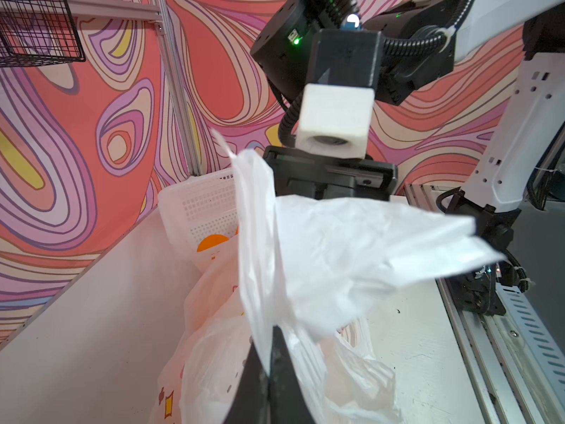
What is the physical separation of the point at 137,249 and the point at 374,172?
1.832 ft

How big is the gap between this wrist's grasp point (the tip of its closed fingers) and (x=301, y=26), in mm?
198

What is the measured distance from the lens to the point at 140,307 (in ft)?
1.389

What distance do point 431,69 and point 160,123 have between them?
0.729m

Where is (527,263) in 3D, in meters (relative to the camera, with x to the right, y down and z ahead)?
(0.477, 0.095, 0.501)

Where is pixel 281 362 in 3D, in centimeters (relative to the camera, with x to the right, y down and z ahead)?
(-0.1, 4.4, 7.4)

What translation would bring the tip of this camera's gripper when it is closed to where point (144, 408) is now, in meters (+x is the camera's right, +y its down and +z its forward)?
(-0.177, 0.195, 0.210)

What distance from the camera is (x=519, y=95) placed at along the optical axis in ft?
1.093

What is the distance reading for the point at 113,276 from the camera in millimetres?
478

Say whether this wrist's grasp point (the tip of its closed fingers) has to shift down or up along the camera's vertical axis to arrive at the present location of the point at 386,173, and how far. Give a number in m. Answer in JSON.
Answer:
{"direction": "up", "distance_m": 0.076}

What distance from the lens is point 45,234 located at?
0.442m

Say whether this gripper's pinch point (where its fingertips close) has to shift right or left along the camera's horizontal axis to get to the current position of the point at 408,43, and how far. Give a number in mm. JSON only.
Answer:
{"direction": "right", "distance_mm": 104}

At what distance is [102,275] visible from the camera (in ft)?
1.576

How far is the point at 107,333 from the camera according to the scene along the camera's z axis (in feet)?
1.263

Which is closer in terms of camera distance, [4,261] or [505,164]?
[505,164]

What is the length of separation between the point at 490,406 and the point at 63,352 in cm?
61.4

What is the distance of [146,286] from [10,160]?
313mm

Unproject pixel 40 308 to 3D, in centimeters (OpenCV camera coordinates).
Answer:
(-48.2, 17.9, 43.9)

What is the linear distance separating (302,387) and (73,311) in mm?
517

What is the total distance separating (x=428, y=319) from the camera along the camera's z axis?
41.1 centimetres

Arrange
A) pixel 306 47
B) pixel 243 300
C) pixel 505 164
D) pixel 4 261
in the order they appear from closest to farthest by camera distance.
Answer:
1. pixel 243 300
2. pixel 306 47
3. pixel 505 164
4. pixel 4 261

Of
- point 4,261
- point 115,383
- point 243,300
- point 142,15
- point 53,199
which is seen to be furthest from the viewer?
point 142,15

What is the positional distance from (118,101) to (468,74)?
84.8 cm

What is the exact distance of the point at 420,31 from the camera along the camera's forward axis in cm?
20.1

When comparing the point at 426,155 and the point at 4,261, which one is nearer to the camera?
the point at 4,261

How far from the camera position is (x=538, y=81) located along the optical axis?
12.37 inches

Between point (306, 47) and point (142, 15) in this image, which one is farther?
point (142, 15)
